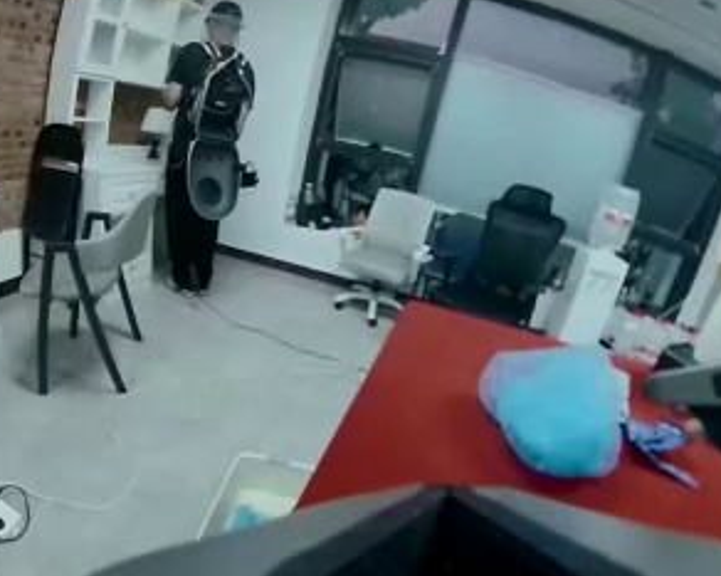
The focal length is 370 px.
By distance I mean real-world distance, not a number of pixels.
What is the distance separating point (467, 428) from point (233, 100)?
228.3 cm

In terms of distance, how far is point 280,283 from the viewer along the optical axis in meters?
2.906

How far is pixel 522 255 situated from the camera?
2103mm

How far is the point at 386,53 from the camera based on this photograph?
2.769 m

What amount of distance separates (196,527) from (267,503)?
22.9cm

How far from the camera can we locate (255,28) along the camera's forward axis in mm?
2671

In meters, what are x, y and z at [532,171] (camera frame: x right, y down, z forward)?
(1.361, -0.969, 2.759)

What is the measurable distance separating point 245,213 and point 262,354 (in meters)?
1.568

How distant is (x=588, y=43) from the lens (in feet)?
7.765

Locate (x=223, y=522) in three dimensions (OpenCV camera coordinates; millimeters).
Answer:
(-415, 656, 962)

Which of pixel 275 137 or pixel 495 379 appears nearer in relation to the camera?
pixel 495 379

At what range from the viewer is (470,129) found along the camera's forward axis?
9.226 ft

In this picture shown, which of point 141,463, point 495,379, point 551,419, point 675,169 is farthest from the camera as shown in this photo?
point 675,169

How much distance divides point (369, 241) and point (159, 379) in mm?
1673

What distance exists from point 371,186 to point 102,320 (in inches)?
86.59

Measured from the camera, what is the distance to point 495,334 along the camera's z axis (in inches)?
28.78

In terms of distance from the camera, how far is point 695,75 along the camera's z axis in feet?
7.027

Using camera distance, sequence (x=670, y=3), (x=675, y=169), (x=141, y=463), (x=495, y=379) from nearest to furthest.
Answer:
(x=495, y=379)
(x=141, y=463)
(x=670, y=3)
(x=675, y=169)

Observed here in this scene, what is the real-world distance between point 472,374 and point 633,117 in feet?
10.370

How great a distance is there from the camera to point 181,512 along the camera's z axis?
102.5cm

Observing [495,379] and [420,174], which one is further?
[420,174]

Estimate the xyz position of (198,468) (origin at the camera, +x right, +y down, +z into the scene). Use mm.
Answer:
(-575, 606, 1203)

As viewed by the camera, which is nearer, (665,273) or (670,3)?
(670,3)
